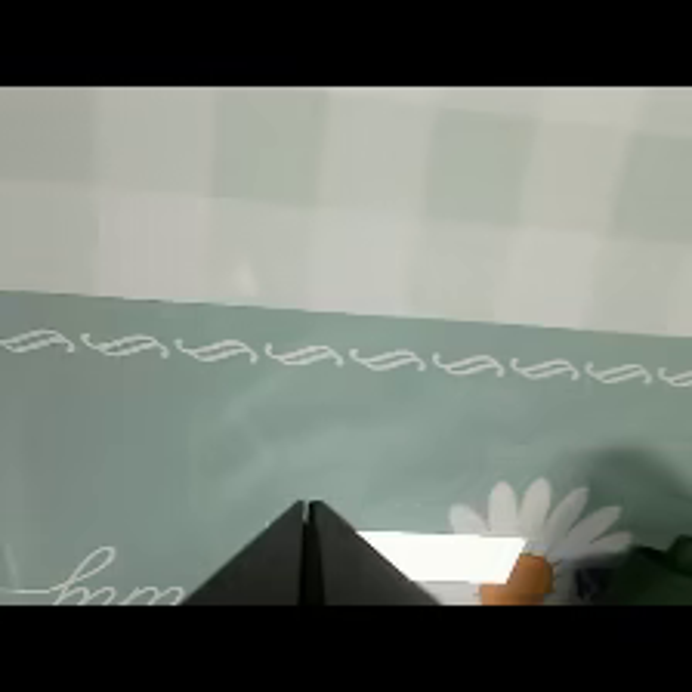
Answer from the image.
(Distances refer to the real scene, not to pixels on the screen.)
(1) how far between point <563, 137> and point <322, 115>
Solution: approx. 3.9 in
(2) Say how far point <622, 233> is from point <329, 468>.
Solution: approx. 6.4 in
(3) Distance between point <279, 199> and point <214, 443> please
Solution: approx. 4.3 in
(4) How far is point <563, 137> from where the picture was taken?
Solution: approx. 11.2 in
(5) Compute the depth of point <322, 115> in camera coordinates.
Solution: approx. 10.5 in
(6) What is the depth value of point <214, 443>?
Solution: approx. 12.3 in
(7) What's the range from the camera to point <279, 199>?
Solution: approx. 10.9 in
